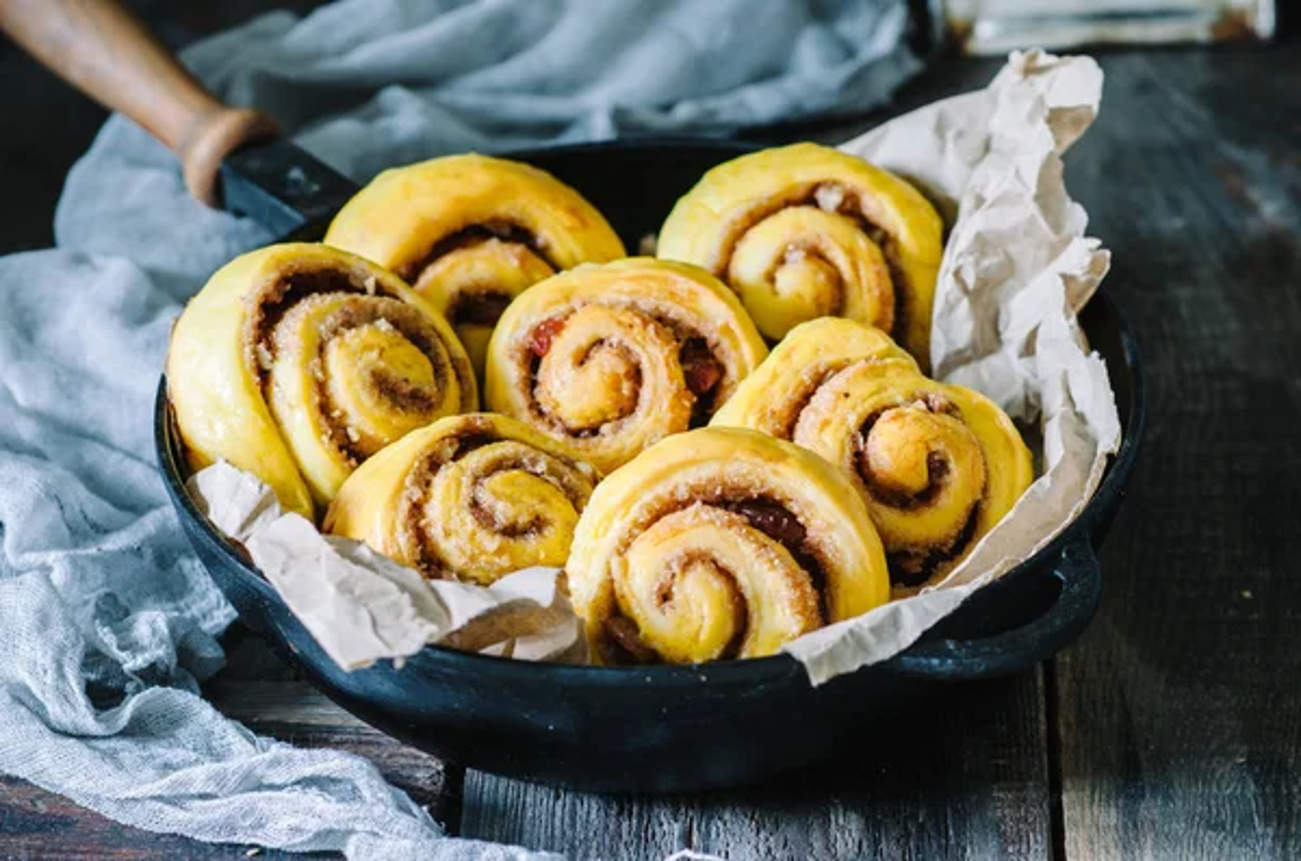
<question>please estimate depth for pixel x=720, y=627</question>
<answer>0.682 m.</answer>
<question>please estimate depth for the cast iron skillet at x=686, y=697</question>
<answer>0.652 m.</answer>
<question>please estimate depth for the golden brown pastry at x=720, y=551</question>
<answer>0.686 m.</answer>
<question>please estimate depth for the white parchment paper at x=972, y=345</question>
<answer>0.817 m.</answer>
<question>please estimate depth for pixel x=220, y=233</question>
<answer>0.964 m.</answer>
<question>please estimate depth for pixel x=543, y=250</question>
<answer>0.831 m.</answer>
